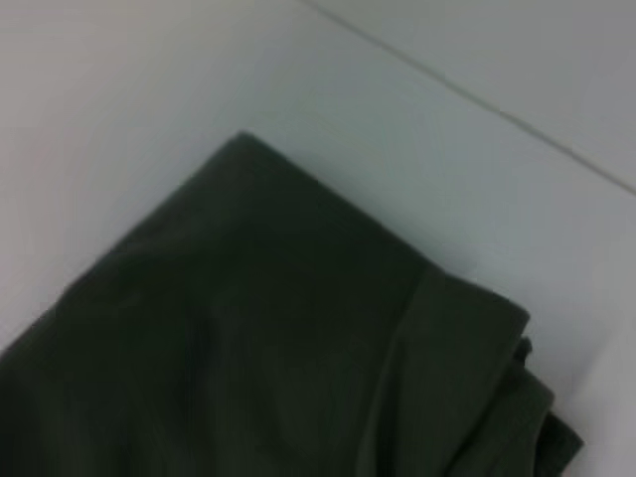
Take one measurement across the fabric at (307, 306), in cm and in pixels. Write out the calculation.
Actual span: about 23.2 cm
Endpoints: (54, 306), (516, 306)
Span in the image = 516 - 54 = 462 px
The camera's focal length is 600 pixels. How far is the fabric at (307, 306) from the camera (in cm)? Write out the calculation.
Distance from the camera = focal length * actual span / span in the image = 600 * 23.2 / 462 = 30.1 cm
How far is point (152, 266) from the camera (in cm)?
31.8
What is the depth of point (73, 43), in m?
0.419
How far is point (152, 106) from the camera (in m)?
0.394
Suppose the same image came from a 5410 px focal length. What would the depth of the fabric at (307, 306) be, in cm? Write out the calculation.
Distance from the camera = focal length * actual span / span in the image = 5410 * 23.2 / 462 = 271.7 cm
